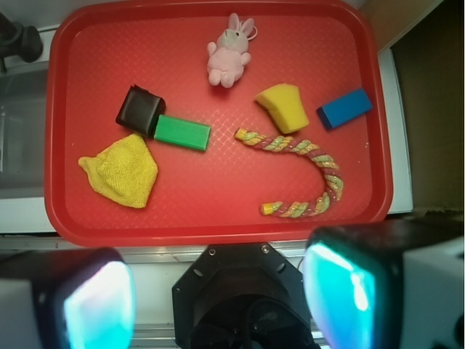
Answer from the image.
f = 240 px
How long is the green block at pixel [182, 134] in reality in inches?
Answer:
It measures roughly 2.4 in.
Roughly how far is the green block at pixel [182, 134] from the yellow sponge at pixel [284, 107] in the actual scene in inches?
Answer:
Straight line: 4.6 in.
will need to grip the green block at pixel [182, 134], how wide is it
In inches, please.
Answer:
Around 1.2 in across.
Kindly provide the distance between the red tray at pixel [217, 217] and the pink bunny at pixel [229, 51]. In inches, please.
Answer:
Around 7.3 in.
